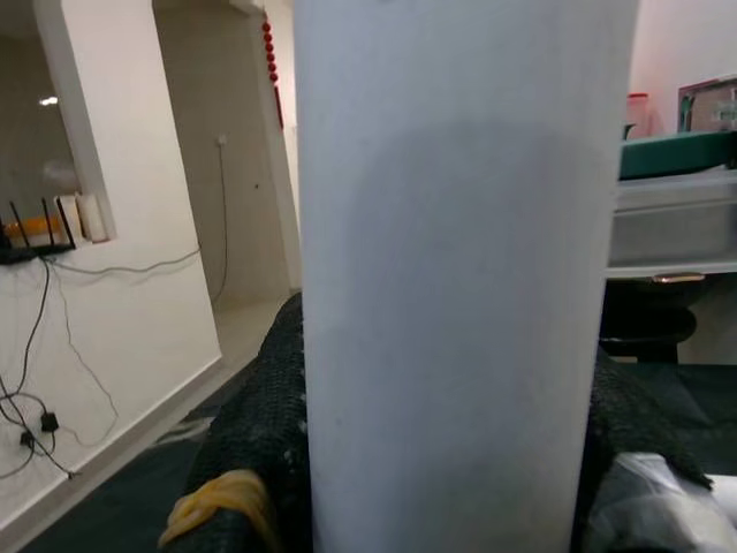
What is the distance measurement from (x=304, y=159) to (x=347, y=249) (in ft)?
0.047

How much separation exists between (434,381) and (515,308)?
13mm

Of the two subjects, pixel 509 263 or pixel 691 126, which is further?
pixel 691 126

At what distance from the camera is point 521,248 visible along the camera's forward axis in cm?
5.7

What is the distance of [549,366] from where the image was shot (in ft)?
0.196

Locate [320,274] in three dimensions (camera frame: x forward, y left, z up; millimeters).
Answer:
(60, 6, 0)

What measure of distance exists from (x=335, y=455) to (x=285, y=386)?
0.043 feet

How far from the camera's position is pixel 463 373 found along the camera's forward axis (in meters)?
0.057

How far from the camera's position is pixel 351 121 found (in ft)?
0.186

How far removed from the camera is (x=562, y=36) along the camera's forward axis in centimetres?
5.2

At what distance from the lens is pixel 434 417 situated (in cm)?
5.5

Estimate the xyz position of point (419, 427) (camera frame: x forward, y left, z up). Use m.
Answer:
(0.055, -0.006, -0.018)

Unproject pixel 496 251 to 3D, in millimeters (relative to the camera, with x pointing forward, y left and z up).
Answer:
(56, -15, 2)

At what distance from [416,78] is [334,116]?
0.011 meters

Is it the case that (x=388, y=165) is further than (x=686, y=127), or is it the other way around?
(x=686, y=127)

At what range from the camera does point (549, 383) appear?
6.0cm

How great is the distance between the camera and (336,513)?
0.058 metres

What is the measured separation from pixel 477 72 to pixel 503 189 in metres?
0.013

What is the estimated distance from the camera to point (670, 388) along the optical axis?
555mm

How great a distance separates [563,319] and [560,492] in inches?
0.86

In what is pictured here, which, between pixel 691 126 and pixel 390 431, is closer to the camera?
pixel 390 431
